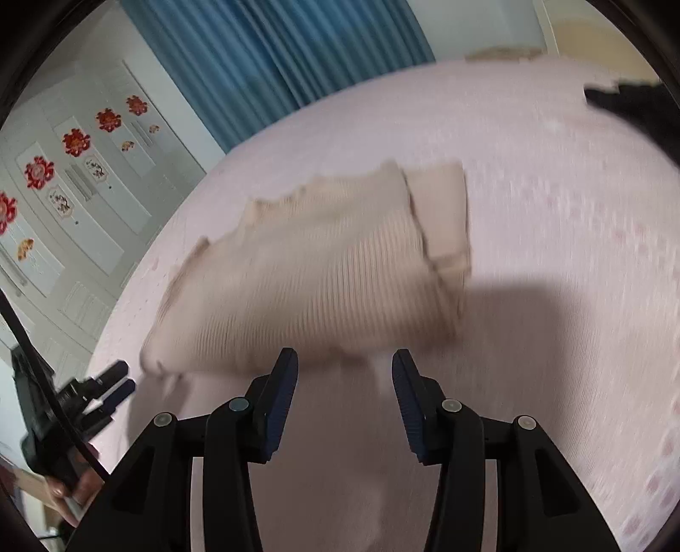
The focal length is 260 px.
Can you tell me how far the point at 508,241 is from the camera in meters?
0.178

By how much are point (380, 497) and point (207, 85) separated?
2450mm

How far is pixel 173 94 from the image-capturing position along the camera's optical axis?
56.84 inches

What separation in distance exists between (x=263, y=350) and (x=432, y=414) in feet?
0.504

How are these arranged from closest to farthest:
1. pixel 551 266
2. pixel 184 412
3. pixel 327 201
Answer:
1. pixel 551 266
2. pixel 184 412
3. pixel 327 201

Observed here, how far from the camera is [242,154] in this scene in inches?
39.16

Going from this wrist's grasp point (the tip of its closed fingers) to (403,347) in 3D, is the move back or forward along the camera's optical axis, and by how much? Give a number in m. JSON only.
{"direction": "forward", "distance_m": 0.035}

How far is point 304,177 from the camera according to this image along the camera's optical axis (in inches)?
17.02

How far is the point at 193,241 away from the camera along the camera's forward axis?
523 mm

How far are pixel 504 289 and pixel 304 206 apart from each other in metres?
0.260

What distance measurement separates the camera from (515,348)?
0.131 metres

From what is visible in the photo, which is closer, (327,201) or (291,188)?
(327,201)

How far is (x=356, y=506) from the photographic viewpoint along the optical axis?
0.367 ft

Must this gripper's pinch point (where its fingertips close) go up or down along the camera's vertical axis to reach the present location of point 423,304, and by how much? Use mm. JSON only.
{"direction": "up", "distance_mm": 26}

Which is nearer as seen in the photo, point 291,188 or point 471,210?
point 471,210

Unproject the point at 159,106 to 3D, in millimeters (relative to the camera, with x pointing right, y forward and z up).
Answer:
(-1674, 1502, 1664)

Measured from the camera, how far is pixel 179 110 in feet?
5.184

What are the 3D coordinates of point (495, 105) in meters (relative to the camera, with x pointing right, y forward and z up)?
(0.292, 0.351, 0.355)

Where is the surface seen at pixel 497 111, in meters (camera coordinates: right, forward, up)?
(0.274, 0.330, 0.316)

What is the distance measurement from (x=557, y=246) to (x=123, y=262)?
6.331 feet

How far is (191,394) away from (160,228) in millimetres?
1903

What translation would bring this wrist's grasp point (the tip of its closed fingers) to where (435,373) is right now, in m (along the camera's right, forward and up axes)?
(0.054, 0.015, -0.014)

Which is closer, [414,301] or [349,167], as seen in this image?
[414,301]

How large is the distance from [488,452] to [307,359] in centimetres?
14.4

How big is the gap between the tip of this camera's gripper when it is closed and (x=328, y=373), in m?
0.051

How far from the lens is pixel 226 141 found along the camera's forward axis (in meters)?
1.853

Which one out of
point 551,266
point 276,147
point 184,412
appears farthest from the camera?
point 276,147
